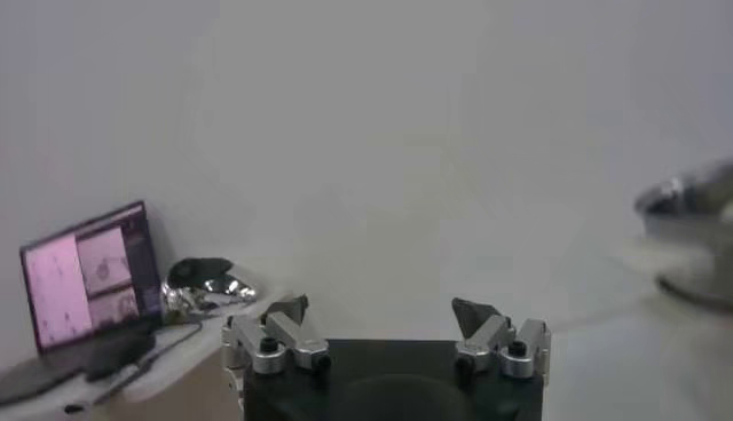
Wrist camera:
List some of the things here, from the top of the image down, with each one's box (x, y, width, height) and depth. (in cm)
1. shiny silver object: [635, 160, 98, 148], 41.1 cm
2. black laptop: [0, 201, 161, 204], 87.9 cm
3. shiny silver object: [161, 265, 99, 50], 73.8 cm
4. black cable: [64, 320, 139, 94], 47.4 cm

